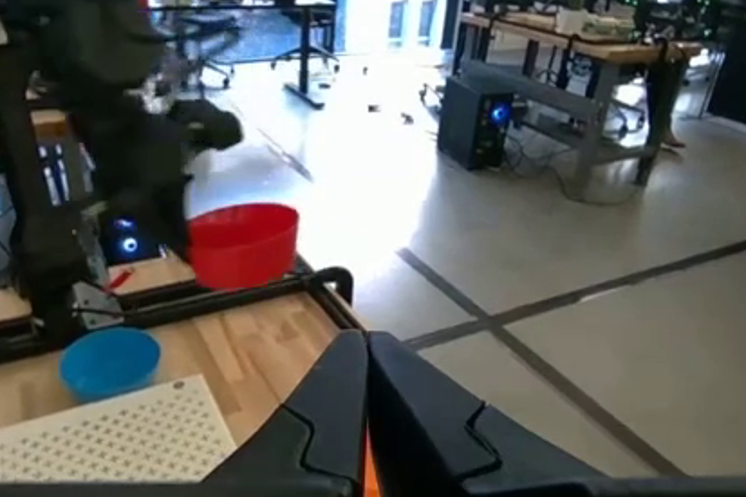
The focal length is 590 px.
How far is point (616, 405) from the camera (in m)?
1.945
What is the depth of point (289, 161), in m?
3.806
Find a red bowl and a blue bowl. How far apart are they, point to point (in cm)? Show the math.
Red bowl: at (242, 237), depth ≈ 55.4 cm
Blue bowl: at (111, 362), depth ≈ 74.6 cm
Gap in the image plane ≈ 24.5 cm
Depth gap = 74.6 - 55.4 = 19.2 cm
Distance = sqrt(gap in the image plane^2 + depth gap^2) = sqrt(24.5^2 + 19.2^2) = 31.1 cm
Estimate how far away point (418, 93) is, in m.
5.276
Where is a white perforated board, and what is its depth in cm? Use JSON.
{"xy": [147, 436], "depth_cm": 48.9}
